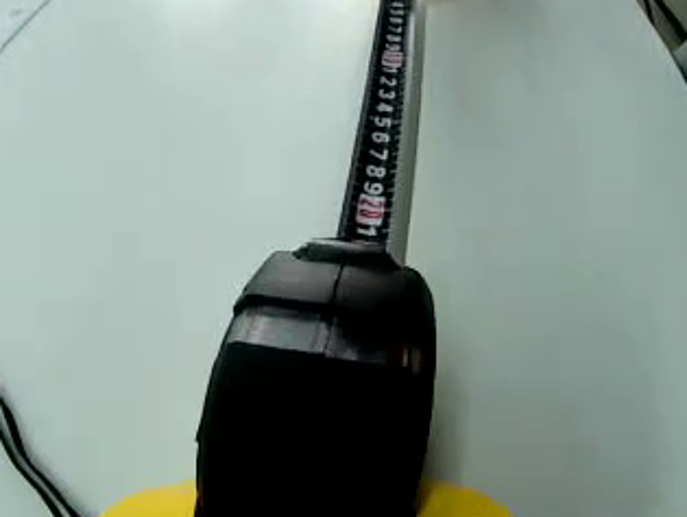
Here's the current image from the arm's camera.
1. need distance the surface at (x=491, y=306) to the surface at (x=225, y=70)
20.2cm
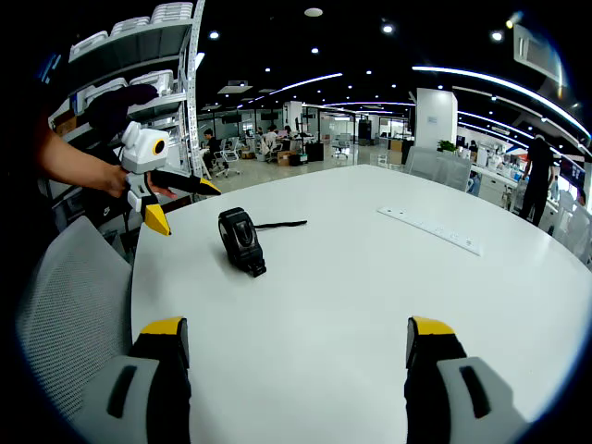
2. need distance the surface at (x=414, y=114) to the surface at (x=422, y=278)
633.6cm
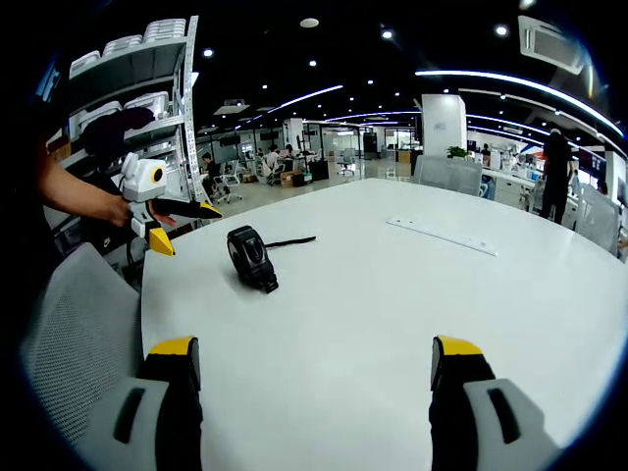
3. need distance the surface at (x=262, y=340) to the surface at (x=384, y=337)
14.1cm
